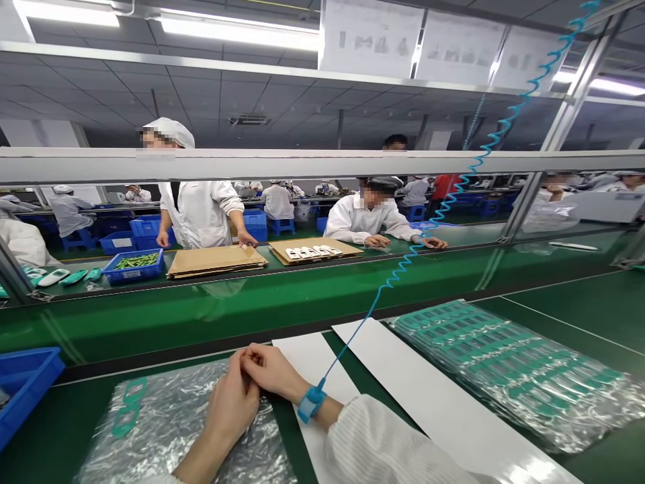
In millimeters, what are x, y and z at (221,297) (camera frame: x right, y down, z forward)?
(-707, 529, 1371)

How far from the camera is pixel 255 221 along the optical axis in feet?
9.78

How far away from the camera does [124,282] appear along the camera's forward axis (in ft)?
2.09

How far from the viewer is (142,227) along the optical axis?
8.594 feet

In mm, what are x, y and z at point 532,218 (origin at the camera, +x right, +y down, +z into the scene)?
(1366, -219, 1796)

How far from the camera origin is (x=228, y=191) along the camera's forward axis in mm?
1034

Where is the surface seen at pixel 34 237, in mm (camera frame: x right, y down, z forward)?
(-1417, -29, 726)

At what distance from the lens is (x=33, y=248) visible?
0.69 metres

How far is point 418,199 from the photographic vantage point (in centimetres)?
517.1

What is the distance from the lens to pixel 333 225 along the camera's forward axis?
54.35 inches

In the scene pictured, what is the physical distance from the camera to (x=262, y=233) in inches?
132.70

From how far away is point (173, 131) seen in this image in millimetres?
831
